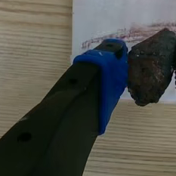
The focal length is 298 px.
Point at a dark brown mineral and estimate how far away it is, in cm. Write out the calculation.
Pixel: (152, 68)
Endpoints: (127, 60), (173, 72)
Span in pixels = √((173 - 127)² + (72 - 60)²) = 48 px
True span ≈ 2.2 cm
Distance from the camera = focal length × true span / span in pixels = 298 × 2.2 / 48 = 13.7 cm
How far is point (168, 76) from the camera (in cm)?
14.0
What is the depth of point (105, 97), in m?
0.122
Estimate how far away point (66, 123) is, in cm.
8.8
